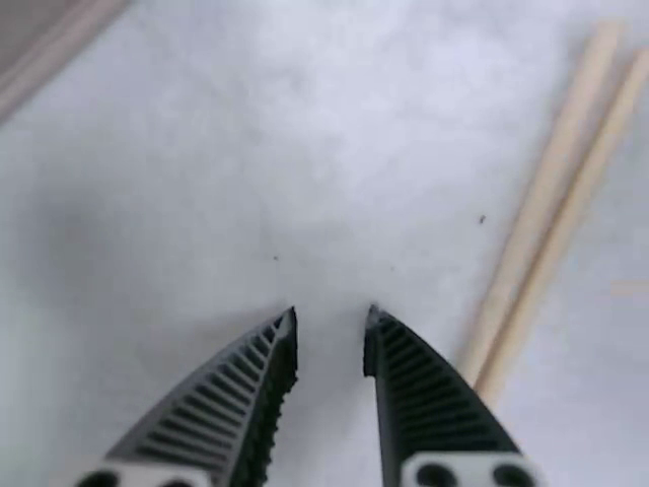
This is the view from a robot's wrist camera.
The 3D distance between the point at <28, 396> and the point at <124, 69> comes to 0.107 m.
From the camera's viewpoint, the farther of the point at <426, 358> and the point at <105, 305> is the point at <105, 305>.
The camera is separated from the point at <272, 254> by 0.123 m.
The depth of the point at <28, 396> is 0.146 m.
